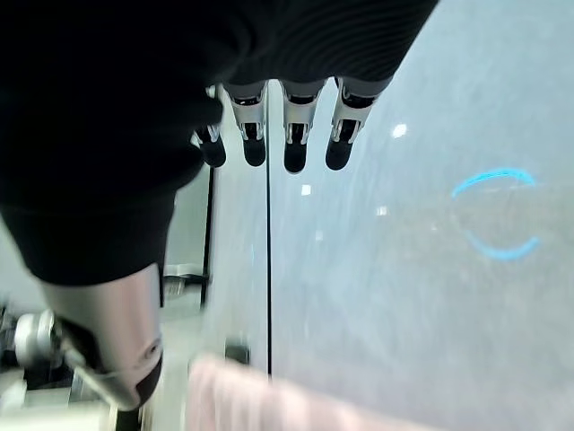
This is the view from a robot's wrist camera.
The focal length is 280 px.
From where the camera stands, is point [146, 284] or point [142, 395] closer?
Point [146, 284].
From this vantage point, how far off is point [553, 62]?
19.2cm.
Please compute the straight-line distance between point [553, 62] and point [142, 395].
31.2cm.
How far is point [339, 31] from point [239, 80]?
3.4cm.
